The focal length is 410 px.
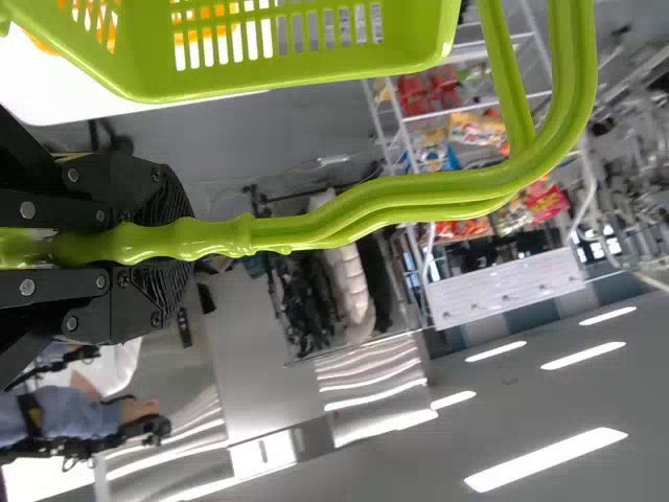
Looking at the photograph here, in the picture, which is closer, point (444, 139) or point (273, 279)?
point (444, 139)

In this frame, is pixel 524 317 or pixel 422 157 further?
pixel 524 317

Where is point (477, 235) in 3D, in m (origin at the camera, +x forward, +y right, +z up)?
(1.744, 0.609, 0.048)

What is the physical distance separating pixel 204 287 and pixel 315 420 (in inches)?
86.89

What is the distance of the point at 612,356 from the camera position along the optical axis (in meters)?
5.288

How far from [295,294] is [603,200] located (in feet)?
9.176

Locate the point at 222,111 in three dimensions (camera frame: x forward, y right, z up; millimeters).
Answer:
(2417, -659, 802)

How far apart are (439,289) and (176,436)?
3065 mm

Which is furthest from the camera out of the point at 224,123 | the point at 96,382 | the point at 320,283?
the point at 320,283

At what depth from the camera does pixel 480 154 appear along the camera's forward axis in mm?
2000

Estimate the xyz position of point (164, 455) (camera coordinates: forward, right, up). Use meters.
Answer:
(3.598, -1.495, -1.844)

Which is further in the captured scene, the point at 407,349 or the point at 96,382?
the point at 407,349

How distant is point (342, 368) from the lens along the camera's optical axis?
3.860 meters

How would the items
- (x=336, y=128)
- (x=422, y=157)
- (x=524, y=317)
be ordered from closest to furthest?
(x=422, y=157)
(x=336, y=128)
(x=524, y=317)

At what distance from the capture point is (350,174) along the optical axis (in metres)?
3.848

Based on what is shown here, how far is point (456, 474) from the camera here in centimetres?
325.2

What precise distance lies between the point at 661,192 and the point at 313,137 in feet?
8.131

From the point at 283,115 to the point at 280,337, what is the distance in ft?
10.349

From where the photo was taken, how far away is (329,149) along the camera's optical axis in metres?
3.239

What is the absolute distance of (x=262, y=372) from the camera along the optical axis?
16.357 feet

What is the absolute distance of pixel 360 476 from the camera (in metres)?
3.667

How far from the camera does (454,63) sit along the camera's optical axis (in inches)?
69.79

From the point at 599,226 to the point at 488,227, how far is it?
2.468 metres
